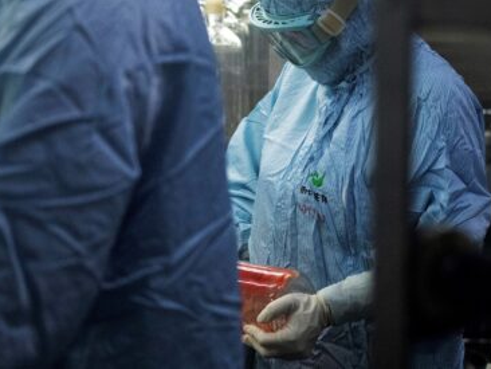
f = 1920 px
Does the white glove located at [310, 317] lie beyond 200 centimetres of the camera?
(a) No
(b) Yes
(b)

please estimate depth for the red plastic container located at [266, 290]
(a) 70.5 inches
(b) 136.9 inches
(b)

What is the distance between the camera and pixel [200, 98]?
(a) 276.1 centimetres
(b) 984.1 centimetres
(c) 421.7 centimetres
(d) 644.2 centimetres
(a)

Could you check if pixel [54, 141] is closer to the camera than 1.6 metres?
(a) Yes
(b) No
(b)

